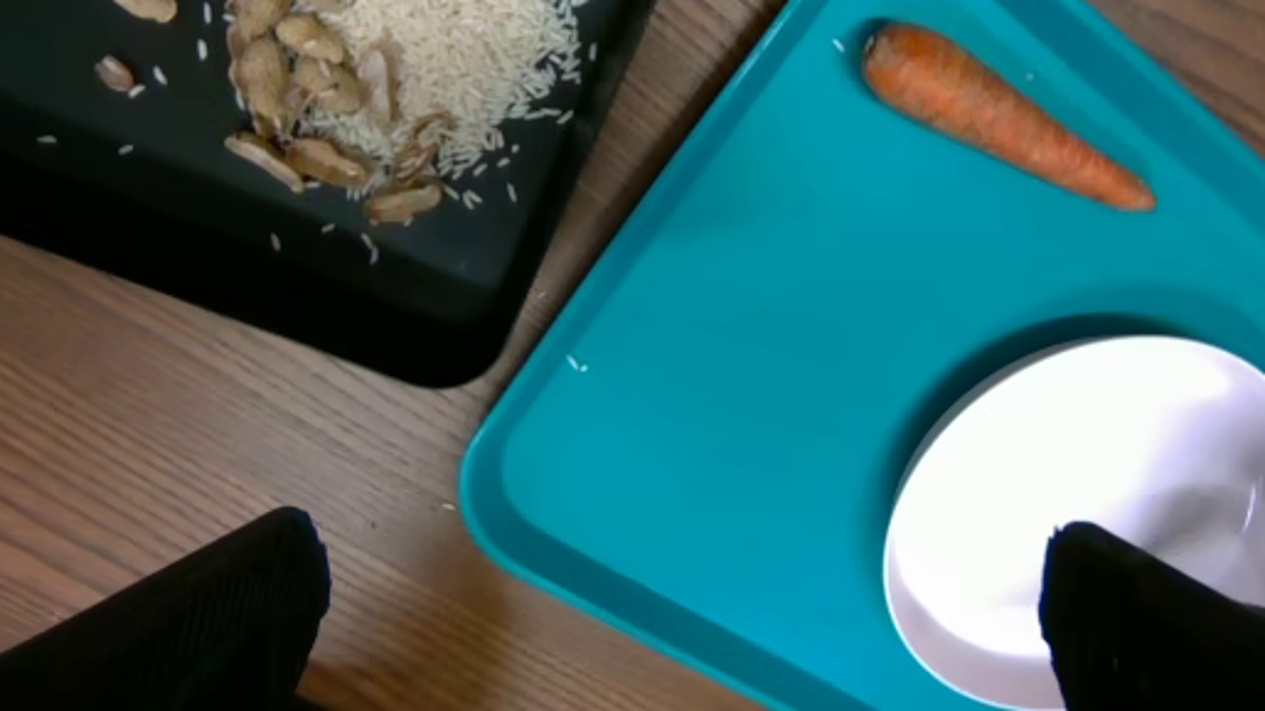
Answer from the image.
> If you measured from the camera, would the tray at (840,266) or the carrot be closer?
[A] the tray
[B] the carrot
B
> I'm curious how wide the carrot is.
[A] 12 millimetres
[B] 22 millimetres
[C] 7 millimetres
B
